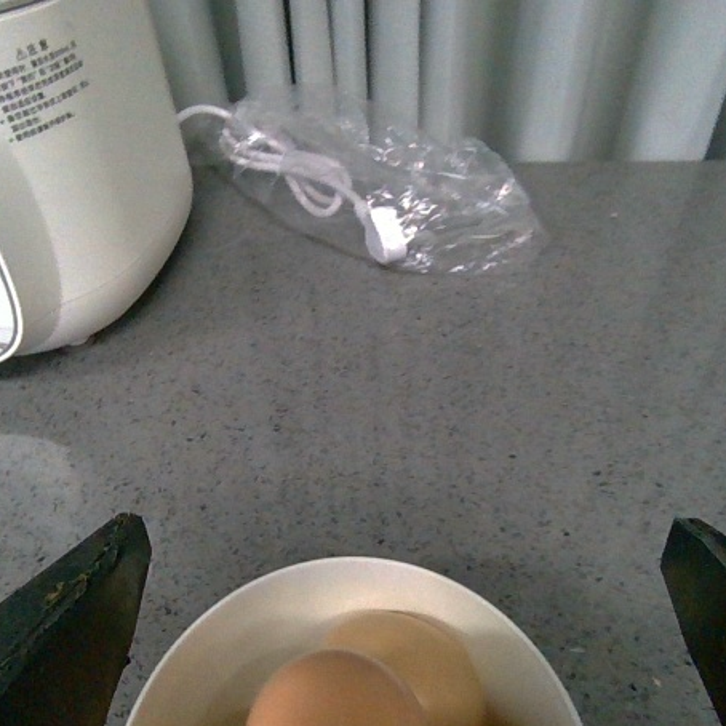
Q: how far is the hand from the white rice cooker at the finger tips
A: Approx. 24.0 centimeters.
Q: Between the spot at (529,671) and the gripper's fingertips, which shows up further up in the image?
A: The gripper's fingertips.
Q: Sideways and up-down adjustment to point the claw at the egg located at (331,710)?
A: Left by 1.0 centimeters and down by 5.0 centimeters.
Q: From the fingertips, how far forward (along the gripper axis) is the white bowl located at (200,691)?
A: Approx. 3.6 centimeters.
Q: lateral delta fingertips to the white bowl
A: Left by 4.8 centimeters.
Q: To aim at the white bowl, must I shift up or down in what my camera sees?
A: Down.
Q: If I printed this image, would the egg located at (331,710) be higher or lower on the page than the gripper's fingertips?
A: Lower.
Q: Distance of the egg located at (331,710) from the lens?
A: Approx. 12.8 centimeters.
